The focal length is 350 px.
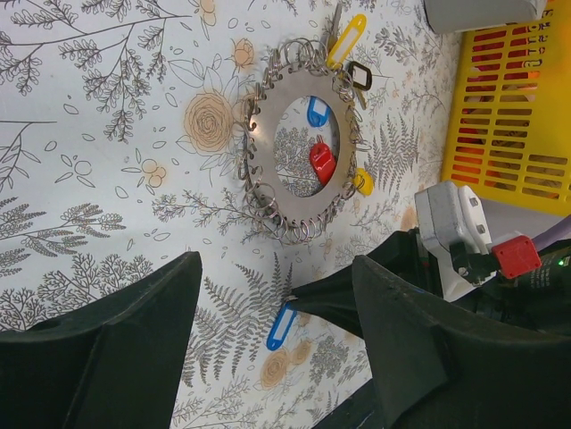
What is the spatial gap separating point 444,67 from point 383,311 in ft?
1.67

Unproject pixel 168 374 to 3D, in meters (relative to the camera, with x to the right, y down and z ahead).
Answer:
(-0.034, 0.049, 0.108)

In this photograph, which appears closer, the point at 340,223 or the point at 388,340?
the point at 388,340

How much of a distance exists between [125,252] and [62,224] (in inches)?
1.50

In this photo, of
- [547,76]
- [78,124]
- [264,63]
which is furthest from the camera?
[547,76]

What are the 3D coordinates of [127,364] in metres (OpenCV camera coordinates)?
(-0.034, 0.033, 0.079)

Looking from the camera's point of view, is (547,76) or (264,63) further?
(547,76)

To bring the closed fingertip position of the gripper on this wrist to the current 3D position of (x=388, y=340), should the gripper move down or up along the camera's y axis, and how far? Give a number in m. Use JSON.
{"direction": "down", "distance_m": 0.017}

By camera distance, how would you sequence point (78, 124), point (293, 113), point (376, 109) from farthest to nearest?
point (376, 109) → point (293, 113) → point (78, 124)

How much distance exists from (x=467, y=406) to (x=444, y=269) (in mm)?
187

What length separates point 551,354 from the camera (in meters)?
0.04

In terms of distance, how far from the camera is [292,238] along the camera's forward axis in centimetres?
31.8

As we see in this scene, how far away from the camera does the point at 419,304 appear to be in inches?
3.52

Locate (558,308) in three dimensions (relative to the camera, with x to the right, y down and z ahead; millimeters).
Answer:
(173, 56, 214)

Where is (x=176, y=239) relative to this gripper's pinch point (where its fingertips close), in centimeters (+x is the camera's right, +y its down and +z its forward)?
(-6.6, -0.4, 8.1)

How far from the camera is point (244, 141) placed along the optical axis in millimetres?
258

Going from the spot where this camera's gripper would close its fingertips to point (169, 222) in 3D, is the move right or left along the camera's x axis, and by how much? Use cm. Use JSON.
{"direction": "left", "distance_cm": 6.9}

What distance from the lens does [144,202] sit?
210mm

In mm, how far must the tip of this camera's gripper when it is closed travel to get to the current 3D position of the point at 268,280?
161

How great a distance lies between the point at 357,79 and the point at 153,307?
315 millimetres

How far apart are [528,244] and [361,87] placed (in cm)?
22.7

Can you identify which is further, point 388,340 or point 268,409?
point 268,409

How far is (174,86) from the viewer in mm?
210

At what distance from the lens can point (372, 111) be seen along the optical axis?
380mm

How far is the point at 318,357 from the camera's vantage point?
393mm

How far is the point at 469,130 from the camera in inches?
20.79

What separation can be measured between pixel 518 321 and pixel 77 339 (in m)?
0.29
